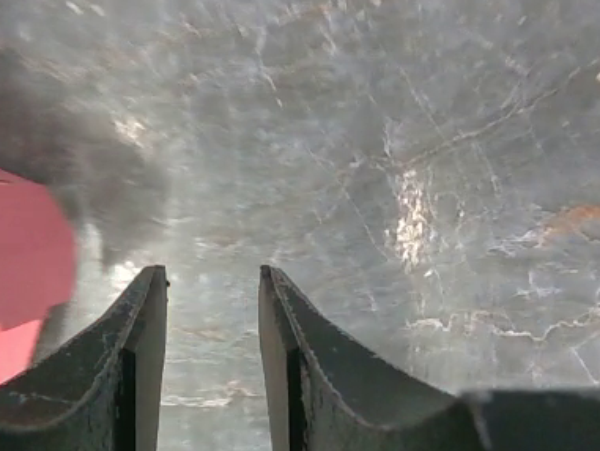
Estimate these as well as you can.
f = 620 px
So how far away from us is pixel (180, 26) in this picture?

About 23.7 cm.

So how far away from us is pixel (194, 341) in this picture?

About 26.1 cm.

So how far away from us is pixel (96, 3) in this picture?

About 23.8 cm.

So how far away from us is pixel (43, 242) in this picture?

About 22.8 cm.

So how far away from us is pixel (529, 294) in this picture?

About 24.5 cm.

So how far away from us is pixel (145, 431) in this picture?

About 10.2 cm.

